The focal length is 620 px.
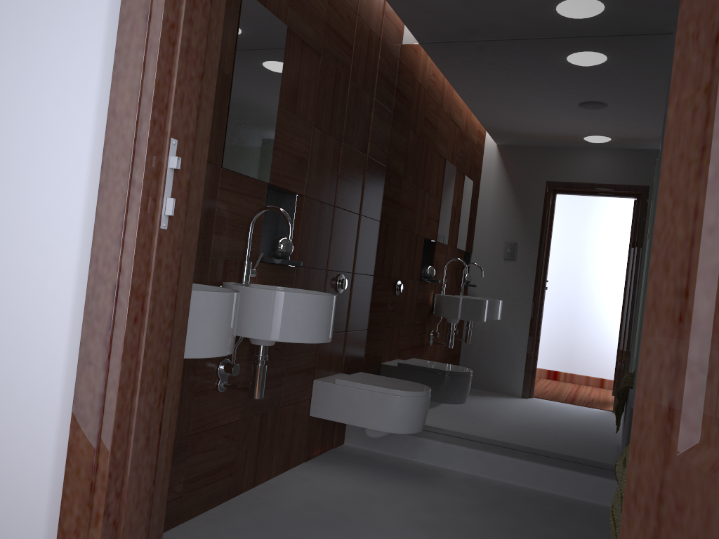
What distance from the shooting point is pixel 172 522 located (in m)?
2.15

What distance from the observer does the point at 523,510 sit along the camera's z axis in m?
2.75

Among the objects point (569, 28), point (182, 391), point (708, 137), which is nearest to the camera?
point (708, 137)

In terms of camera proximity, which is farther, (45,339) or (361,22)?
(361,22)

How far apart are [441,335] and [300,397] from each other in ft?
3.04

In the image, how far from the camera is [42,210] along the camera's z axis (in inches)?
41.2

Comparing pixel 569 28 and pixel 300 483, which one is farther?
pixel 569 28

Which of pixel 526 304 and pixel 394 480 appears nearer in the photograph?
pixel 394 480

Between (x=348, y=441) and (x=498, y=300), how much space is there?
1.14 m

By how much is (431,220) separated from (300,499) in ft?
5.50

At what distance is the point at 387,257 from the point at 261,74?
1.51 metres

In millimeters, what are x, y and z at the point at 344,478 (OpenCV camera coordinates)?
(-70, 973, 2891)

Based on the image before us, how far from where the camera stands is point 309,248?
288 cm

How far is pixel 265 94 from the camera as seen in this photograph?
2401 millimetres

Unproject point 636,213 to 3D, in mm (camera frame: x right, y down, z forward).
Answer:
(1382, -279, 3107)

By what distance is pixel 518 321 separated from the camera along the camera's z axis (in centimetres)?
330

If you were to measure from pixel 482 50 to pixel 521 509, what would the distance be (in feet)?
7.82

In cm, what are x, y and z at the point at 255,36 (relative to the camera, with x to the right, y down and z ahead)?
(-38, -86, 230)

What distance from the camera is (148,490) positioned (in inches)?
38.2

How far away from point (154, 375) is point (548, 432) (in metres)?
2.69

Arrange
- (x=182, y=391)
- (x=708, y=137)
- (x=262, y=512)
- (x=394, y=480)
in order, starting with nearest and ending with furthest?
(x=708, y=137) < (x=182, y=391) < (x=262, y=512) < (x=394, y=480)

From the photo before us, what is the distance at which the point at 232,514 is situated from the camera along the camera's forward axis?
2339 mm

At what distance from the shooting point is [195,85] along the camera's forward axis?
3.19 feet
